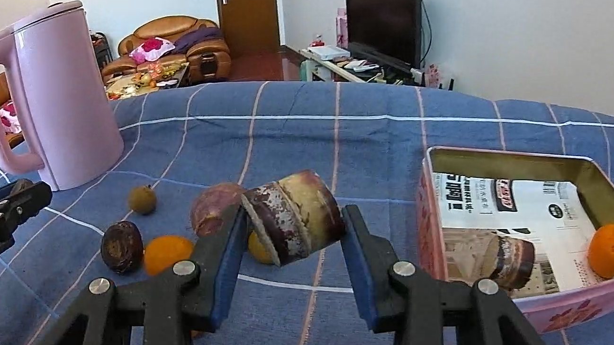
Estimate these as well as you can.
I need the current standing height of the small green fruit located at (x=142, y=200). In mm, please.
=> 20 mm
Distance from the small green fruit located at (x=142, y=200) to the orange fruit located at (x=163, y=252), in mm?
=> 85 mm
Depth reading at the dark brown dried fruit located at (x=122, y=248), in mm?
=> 179 mm
